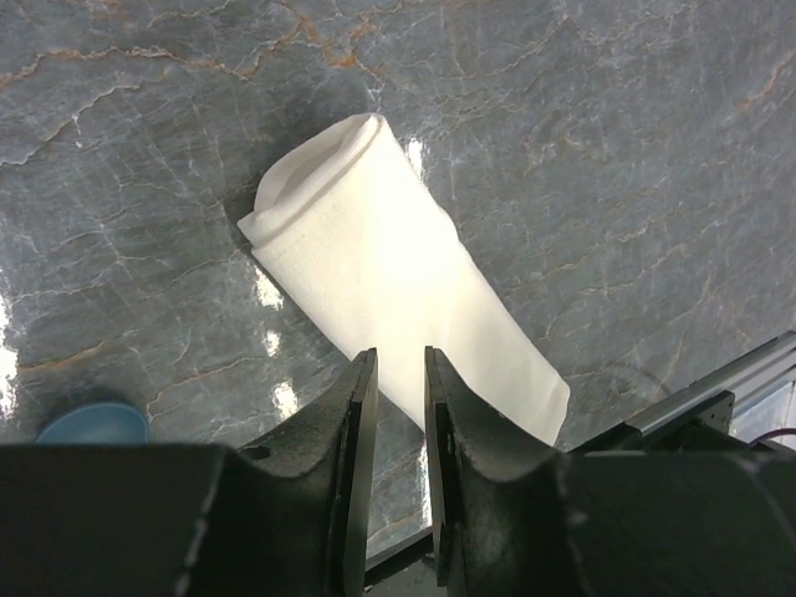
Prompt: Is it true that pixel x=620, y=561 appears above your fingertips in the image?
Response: no

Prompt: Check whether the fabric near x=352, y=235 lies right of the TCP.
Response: no

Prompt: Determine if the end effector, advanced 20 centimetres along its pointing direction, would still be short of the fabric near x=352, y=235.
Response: no

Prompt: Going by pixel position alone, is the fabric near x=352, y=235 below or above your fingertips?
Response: above

